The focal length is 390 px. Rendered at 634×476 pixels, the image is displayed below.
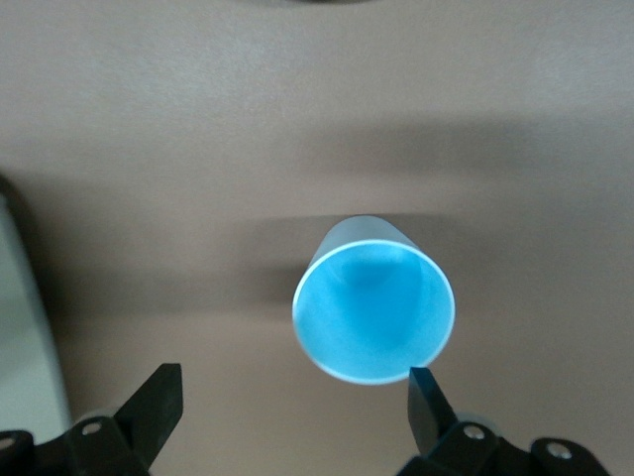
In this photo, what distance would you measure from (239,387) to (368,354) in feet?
0.449

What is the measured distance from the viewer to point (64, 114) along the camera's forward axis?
23.6 cm

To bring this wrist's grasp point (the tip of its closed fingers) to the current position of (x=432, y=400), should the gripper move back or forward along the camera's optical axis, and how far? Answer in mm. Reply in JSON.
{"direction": "back", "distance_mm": 41}

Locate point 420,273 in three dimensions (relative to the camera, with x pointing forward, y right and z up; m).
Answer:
(0.235, 0.061, -0.019)

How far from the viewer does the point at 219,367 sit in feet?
0.959

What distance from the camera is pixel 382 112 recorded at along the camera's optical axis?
229mm

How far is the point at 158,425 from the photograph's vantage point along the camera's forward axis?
13.0 cm

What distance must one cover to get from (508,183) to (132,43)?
0.242 meters

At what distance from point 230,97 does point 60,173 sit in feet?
0.405

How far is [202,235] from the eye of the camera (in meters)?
0.258

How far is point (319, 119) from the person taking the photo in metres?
0.232

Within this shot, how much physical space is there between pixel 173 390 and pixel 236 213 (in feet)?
0.433

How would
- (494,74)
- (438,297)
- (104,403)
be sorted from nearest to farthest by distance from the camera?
(438,297), (494,74), (104,403)

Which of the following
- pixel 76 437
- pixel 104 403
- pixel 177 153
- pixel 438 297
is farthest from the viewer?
pixel 104 403

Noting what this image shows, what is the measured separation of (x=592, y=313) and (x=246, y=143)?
26.3 centimetres

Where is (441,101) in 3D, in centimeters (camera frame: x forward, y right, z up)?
(22.6, 7.2, 8.3)

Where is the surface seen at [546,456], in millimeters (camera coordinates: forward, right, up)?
(93, 55, -52)

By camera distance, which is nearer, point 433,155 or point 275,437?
point 433,155

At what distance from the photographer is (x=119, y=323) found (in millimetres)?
283

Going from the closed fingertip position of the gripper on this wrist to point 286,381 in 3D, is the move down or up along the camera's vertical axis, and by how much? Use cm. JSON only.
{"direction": "down", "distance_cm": 4.4}

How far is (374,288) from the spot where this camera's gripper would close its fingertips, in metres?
0.116

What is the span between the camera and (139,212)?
0.255 meters

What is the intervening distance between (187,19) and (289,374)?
9.65 inches

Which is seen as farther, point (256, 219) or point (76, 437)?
point (256, 219)

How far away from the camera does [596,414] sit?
0.964ft

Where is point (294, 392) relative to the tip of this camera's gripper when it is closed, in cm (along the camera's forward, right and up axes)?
(13.3, -0.9, -5.4)

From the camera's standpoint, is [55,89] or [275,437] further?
[275,437]
